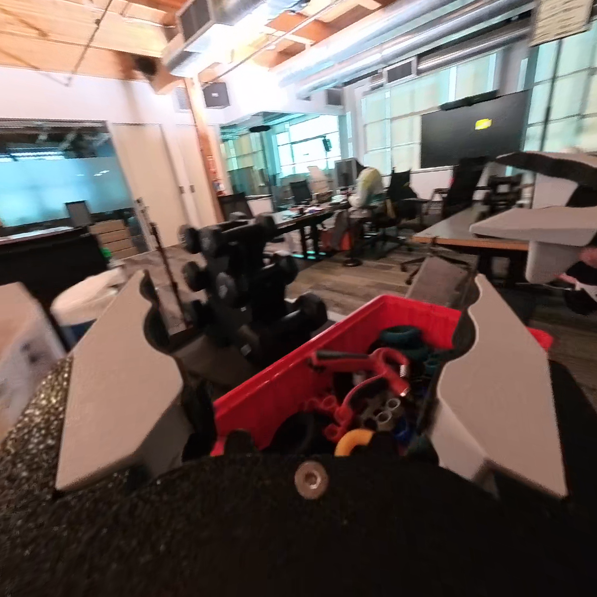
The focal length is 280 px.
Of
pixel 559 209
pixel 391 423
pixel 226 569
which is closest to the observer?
pixel 226 569

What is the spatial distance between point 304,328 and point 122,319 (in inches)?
17.89

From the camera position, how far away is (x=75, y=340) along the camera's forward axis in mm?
449

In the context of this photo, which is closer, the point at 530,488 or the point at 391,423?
the point at 530,488

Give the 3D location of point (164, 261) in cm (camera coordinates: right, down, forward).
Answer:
(-80.4, -23.2, 171.6)

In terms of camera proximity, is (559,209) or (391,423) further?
(391,423)

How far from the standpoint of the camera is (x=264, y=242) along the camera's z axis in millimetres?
536

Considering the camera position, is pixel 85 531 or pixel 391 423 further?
pixel 391 423

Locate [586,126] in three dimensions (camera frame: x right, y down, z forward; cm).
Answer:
(513.7, -308.0, 462.8)

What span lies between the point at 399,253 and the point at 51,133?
5.88 meters

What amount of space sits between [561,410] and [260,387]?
13.76 inches

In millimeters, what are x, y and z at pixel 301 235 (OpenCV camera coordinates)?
(52, -882, 3801)

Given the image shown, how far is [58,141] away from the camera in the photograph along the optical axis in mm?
4699

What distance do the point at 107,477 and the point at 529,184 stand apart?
1762 millimetres

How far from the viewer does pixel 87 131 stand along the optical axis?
4.91 meters

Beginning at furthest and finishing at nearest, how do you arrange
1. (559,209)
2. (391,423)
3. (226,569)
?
1. (391,423)
2. (559,209)
3. (226,569)

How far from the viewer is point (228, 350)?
63.0 centimetres

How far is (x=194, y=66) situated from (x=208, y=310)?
4538 millimetres

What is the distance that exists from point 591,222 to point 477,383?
6.55 inches

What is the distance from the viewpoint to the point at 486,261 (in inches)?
56.68

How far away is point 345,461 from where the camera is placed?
0.05 m

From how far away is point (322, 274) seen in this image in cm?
329.5

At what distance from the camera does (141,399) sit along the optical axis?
7.0cm
